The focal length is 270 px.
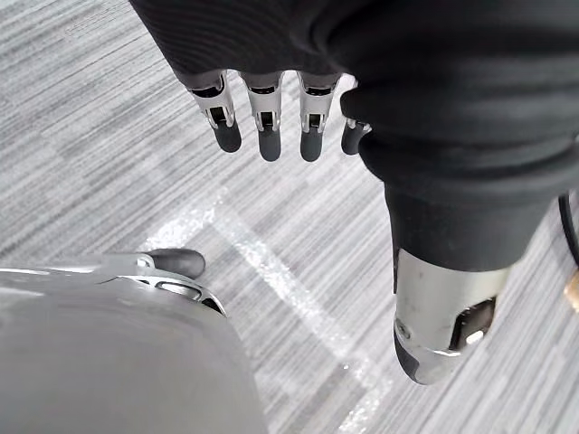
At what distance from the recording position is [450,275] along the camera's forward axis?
74 millimetres

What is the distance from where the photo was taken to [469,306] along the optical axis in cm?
7.8

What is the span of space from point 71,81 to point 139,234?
31.4 cm

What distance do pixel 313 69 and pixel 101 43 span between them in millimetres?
656

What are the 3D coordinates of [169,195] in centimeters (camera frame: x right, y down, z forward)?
(-25.1, -5.8, 53.3)

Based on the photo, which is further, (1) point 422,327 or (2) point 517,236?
(1) point 422,327

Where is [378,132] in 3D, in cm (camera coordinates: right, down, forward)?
(2.0, -2.3, 6.6)

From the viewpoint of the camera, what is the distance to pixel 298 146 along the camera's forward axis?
625mm

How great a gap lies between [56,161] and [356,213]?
60.9cm

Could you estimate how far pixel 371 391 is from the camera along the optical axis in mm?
640

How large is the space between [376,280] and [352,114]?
0.645m

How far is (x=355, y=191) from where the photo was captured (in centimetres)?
66.5

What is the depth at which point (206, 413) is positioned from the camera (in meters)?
0.150

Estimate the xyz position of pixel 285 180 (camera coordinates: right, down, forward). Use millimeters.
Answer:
(-27, -101, 609)

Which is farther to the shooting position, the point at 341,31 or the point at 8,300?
the point at 8,300

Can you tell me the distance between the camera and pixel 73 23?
0.514m

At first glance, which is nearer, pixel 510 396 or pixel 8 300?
pixel 8 300

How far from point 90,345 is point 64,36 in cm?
65.1

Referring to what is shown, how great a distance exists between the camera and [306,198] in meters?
0.622

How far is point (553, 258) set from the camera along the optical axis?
0.830 meters

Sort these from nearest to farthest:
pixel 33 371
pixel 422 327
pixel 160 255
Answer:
pixel 422 327, pixel 33 371, pixel 160 255

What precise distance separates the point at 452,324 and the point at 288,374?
0.578m

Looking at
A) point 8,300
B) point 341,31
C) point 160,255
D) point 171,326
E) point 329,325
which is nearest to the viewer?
point 341,31
